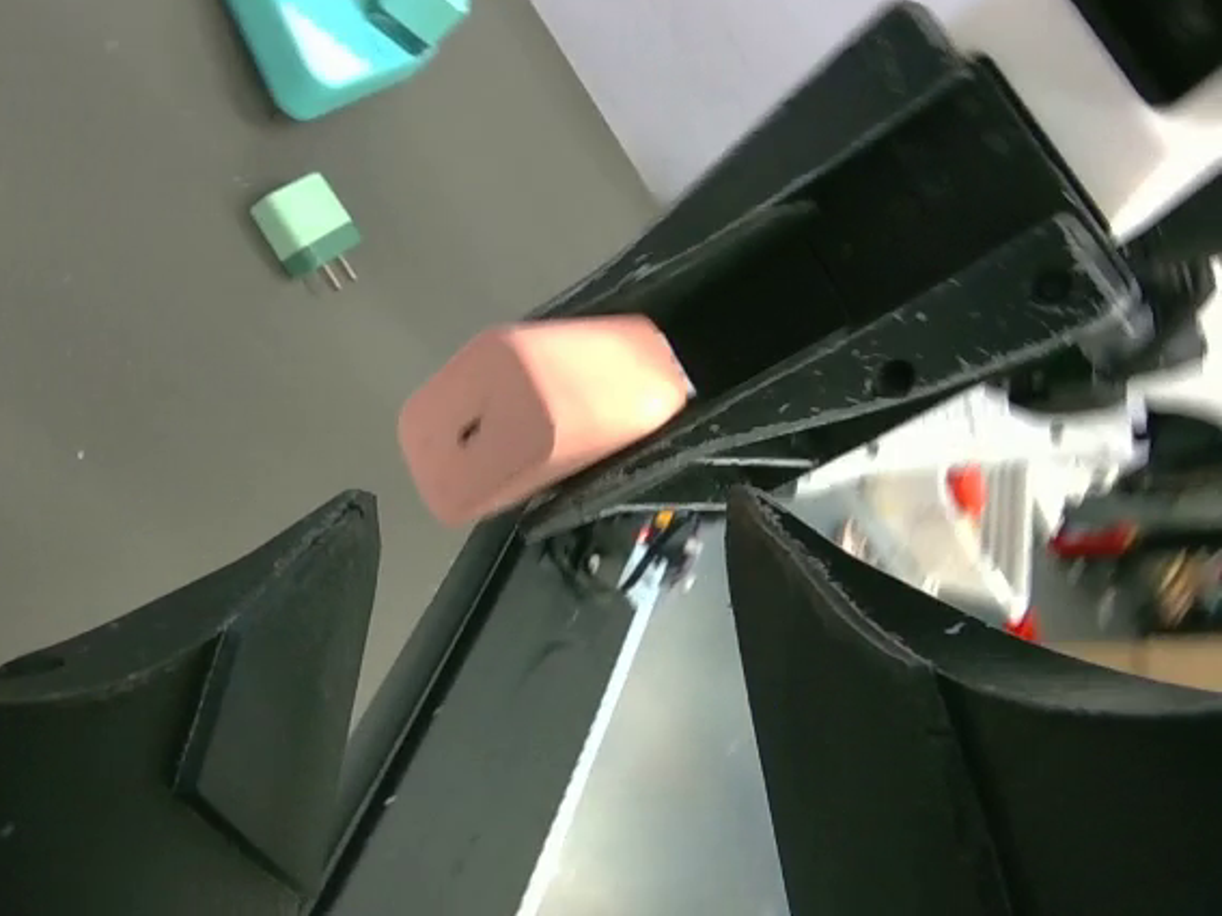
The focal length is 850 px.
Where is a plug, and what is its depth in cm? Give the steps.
Position in the image: (304, 225)
Edge pixels: (278, 258), (349, 213)
Span in the image = sqrt((349 - 278)**2 + (258 - 213)**2) = 84 px
Physical span ~ 4.6 cm
Distance = focal length * physical span / span in the image = 850 * 4.6 / 84 = 46.5 cm
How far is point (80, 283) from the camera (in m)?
0.378
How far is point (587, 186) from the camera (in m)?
0.688
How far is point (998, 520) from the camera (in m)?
1.071
